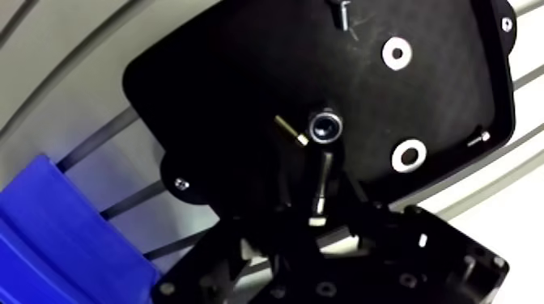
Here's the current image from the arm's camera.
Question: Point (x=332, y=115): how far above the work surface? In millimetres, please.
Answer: 16 mm

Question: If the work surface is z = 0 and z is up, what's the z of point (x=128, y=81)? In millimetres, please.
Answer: 18 mm

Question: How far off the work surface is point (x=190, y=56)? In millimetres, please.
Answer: 0 mm

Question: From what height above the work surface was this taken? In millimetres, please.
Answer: 162 mm

